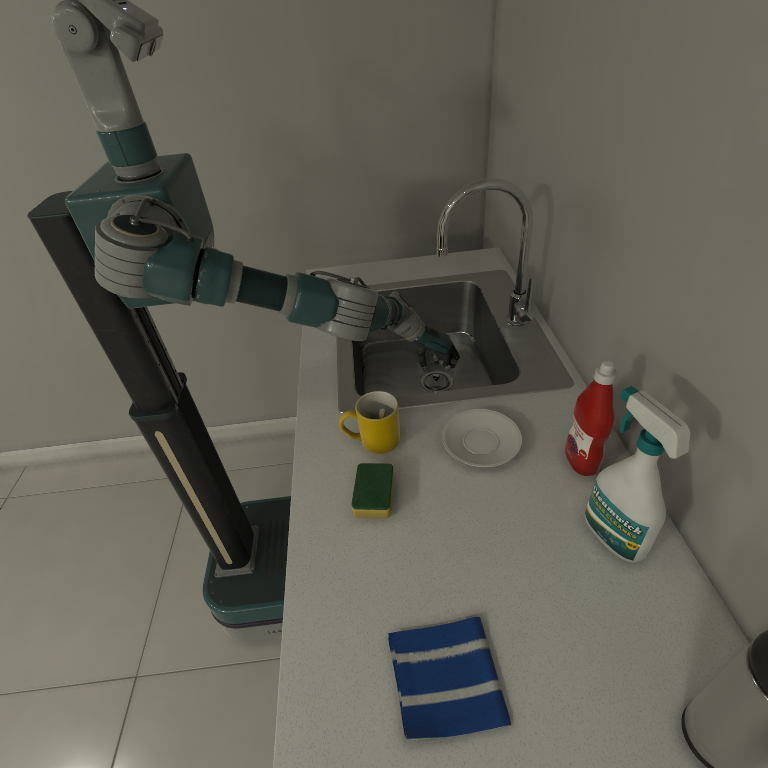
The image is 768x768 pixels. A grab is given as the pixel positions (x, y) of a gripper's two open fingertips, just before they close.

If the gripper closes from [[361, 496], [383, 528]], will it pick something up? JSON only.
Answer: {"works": false, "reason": "finger_hits_object"}

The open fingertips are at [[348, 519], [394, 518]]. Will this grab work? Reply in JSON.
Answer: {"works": false, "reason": "off_balance"}

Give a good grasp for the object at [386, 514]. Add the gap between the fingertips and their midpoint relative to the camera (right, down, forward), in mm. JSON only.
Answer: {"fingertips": [[350, 492], [398, 494]], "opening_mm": 85, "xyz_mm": [-17, 193, 853]}

